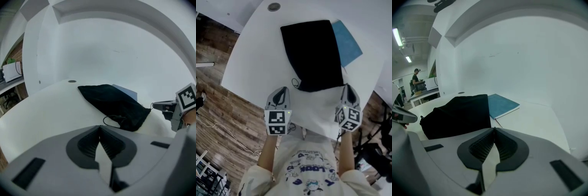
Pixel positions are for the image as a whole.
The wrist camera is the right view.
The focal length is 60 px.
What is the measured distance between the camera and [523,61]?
25.1cm

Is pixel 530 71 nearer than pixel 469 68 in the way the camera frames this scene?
Yes

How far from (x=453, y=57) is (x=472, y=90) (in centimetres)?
55.0

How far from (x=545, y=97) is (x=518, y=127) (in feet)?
0.793

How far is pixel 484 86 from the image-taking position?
47.3 centimetres

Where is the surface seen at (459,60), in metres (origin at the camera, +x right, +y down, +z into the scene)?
(-0.361, -0.429, 0.572)

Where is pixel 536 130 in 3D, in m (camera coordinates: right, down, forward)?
(0.150, 0.108, 0.139)

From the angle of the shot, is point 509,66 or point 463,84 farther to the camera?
point 463,84

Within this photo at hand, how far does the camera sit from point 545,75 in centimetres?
20.7

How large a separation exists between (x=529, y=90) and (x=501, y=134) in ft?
0.999

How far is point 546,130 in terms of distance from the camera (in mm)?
123

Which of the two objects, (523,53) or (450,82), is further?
(450,82)

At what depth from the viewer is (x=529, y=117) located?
192 mm

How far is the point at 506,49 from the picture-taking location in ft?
0.911

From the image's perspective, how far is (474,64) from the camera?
0.458 meters

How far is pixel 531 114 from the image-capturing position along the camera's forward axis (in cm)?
20.6

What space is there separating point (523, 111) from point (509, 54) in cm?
32.9

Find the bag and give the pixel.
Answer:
(460, 113)
